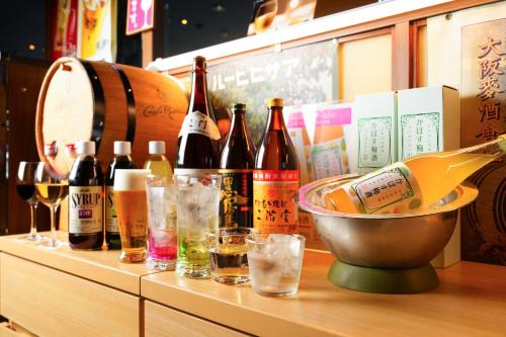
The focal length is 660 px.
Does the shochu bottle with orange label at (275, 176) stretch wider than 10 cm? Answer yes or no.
no
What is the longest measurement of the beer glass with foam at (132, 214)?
approximately 16.9 cm
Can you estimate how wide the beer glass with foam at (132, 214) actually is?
approximately 5.6 cm
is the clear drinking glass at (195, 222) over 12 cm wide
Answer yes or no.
no
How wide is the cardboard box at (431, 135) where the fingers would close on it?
approximately 10.5 cm
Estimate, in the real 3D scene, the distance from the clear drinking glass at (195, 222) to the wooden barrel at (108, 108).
approximately 40.9 cm
